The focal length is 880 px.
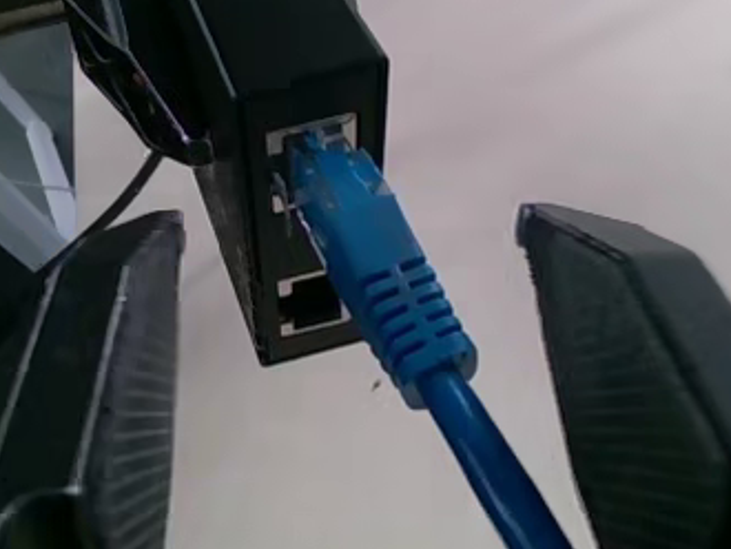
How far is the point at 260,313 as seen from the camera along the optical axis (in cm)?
13.1

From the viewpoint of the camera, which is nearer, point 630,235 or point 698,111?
point 630,235

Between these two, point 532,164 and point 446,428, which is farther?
point 532,164

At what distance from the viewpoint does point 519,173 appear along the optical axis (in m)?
0.284

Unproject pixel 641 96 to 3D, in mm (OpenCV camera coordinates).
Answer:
(87, -57, 283)

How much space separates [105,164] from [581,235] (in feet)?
1.086

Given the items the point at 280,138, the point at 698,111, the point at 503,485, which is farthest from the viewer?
the point at 698,111

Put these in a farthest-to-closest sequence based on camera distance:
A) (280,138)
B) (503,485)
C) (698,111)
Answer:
1. (698,111)
2. (280,138)
3. (503,485)

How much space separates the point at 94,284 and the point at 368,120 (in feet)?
0.158

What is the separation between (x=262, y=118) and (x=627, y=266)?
0.157 feet

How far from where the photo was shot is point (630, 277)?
0.080 metres

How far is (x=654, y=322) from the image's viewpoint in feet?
0.244

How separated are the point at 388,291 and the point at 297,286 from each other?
0.035 m

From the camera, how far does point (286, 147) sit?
0.366 feet

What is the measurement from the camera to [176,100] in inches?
4.70

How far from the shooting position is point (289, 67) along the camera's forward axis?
0.107 metres

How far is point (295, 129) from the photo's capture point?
0.361 feet

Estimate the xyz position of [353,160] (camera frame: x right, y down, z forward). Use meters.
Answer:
(-0.002, -0.014, 0.110)

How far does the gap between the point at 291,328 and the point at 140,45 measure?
0.157ft

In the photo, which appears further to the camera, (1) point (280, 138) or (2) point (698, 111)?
(2) point (698, 111)

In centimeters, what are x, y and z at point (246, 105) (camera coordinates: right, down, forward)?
(-1.4, -2.1, 10.5)

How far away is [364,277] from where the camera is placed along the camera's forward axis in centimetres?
9.7

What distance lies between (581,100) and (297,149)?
0.203m
